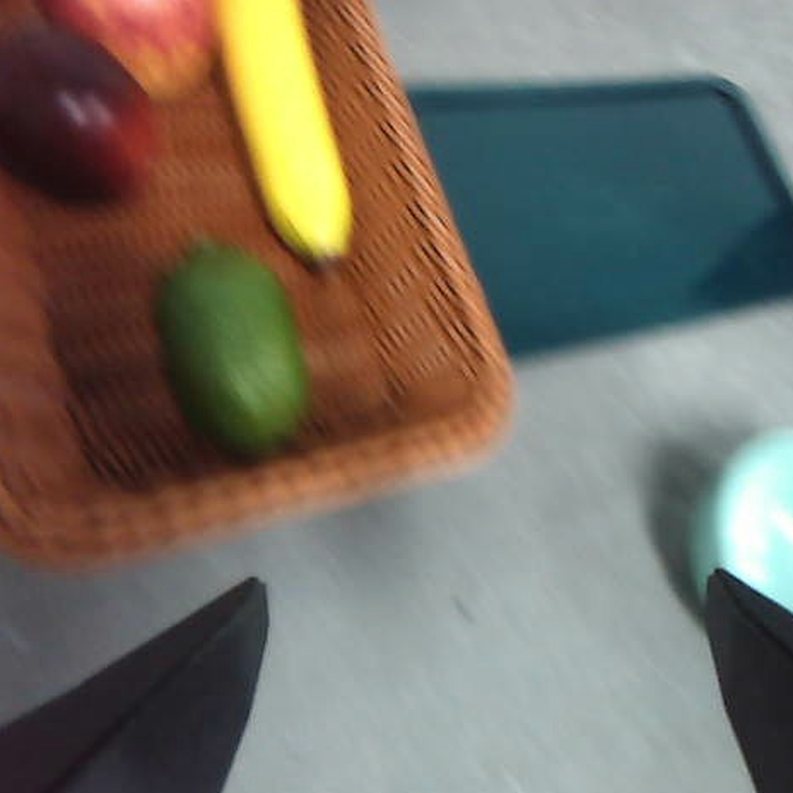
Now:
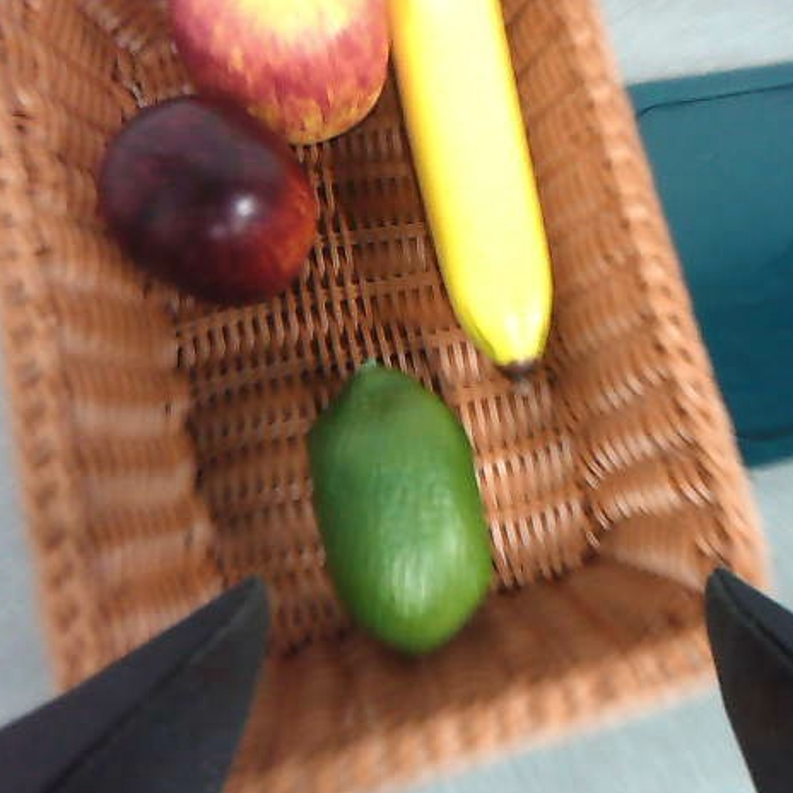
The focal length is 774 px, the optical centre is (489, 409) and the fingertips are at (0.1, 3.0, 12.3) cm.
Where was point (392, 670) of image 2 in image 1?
[234, 464]
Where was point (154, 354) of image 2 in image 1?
[21, 247]
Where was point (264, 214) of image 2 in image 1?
[119, 119]
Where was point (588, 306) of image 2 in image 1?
[379, 223]
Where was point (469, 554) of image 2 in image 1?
[291, 373]
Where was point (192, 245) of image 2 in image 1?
[56, 134]
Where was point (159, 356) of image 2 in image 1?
[25, 249]
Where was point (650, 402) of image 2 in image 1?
[425, 279]
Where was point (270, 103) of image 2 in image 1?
[124, 46]
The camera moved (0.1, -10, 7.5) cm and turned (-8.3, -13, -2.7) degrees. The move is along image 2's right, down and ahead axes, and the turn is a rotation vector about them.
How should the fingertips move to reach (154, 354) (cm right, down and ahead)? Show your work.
Match in image 1: (21, 247)
Lens distortion: small
Without the rotation = (21, 247) rotated by (8.3, 13, 2.7) degrees = (232, 131)
Shift in y = 131 - 354 = -223 px
Pixels from centre = 131 - 409 = -278 px
Depth = (focal length · move down - pixels from centre · move ahead) / shift = (774 · (-10) - (-278) · 7.5) / (-223) = (-7740 - (-2085)) / (-223) = -5655 / (-223) = 25.4 cm
Right of the camera = (x - centre x) · depth / focal length = (154 - 489) · 25.4 / 774 = -11.0 cm
Down from the camera = (y - centre y) · depth / focal length = (354 - 409) · 25.4 / 774 = -1.8 cm
From the fingertips = (right, down, depth) - fingertips = (-11.0, -1.8, 25.4) - (0.1, 3.0, 12.3) = (-11.1, -4.8, 13.1) cm
Between the fingers? no
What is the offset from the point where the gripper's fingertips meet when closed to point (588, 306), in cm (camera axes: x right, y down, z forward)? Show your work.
Match in image 1: (379, 223)
Lens distortion: small
Without the rotation = (379, 223) rotated by (8.3, 13, 2.7) degrees = (567, 99)
Shift in y = 99 - 306 = -207 px
Pixels from centre = 99 - 409 = -310 px
Depth = (focal length · move down - pixels from centre · move ahead) / shift = (774 · (-10) - (-310) · 7.5) / (-207) = (-7740 - (-2325)) / (-207) = -5415 / (-207) = 26.2 cm
Right of the camera = (x - centre x) · depth / focal length = (588 - 489) · 26.2 / 774 = 3.4 cm
Down from the camera = (y - centre y) · depth / focal length = (306 - 409) · 26.2 / 774 = -3.5 cm
From the fingertips = (right, down, depth) - fingertips = (3.4, -3.5, 26.2) - (0.1, 3.0, 12.3) = (3.3, -6.5, 13.9) cm
Between the fingers? no
